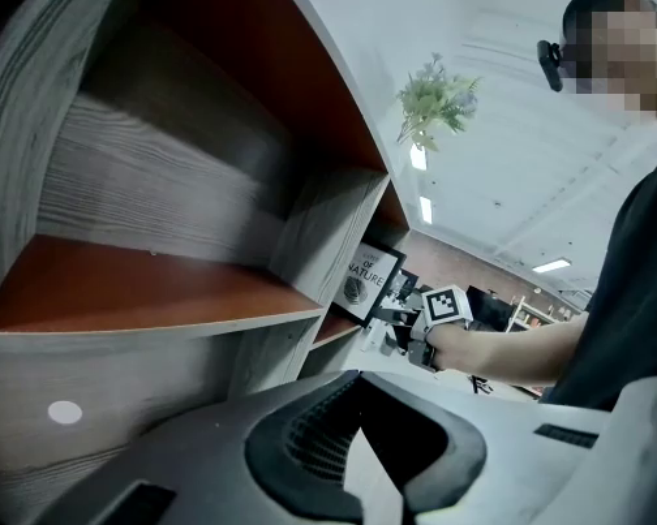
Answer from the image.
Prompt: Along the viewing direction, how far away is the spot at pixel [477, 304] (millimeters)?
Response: 3511 mm

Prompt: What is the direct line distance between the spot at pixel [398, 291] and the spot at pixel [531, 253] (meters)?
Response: 3.048 m

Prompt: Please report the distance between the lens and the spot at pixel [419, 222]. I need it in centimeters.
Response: 429.1 cm

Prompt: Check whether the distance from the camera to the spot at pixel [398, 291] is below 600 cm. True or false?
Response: true

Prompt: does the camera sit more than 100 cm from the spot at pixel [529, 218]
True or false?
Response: true

